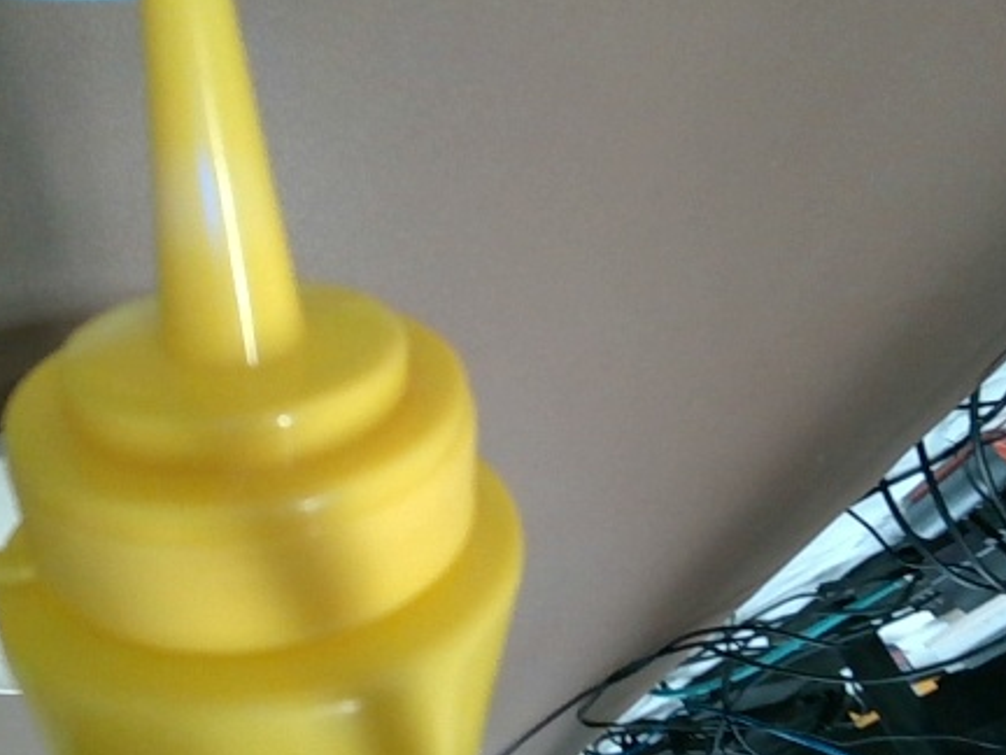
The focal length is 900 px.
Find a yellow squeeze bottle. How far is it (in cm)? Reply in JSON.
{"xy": [268, 537], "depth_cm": 6.7}
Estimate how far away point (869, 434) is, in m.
0.547
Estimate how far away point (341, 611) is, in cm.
7.3
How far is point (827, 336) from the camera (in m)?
0.426
